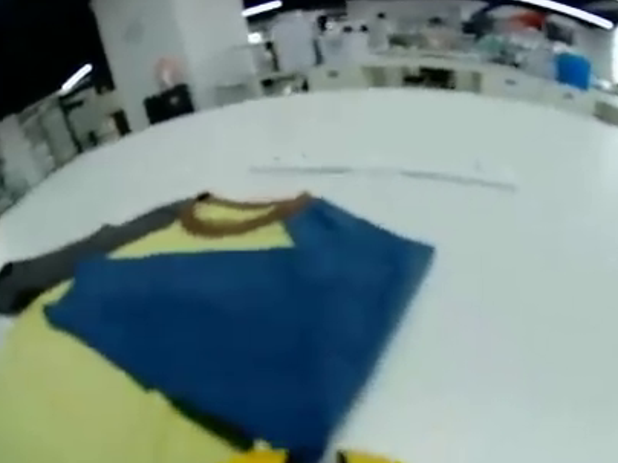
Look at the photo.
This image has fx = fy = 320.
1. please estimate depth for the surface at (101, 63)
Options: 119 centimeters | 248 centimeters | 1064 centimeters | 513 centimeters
248 centimeters
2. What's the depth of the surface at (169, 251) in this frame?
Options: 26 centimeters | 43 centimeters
26 centimeters
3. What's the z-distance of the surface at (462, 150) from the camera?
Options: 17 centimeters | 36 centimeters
36 centimeters
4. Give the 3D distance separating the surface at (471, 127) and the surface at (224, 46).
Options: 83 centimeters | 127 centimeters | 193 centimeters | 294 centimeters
294 centimeters
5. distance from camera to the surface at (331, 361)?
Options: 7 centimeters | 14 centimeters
14 centimeters
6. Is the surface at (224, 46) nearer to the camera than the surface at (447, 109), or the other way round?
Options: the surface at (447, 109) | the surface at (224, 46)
the surface at (447, 109)
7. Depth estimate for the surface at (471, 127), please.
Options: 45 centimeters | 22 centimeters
45 centimeters
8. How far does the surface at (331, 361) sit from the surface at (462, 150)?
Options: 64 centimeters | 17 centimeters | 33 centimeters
33 centimeters
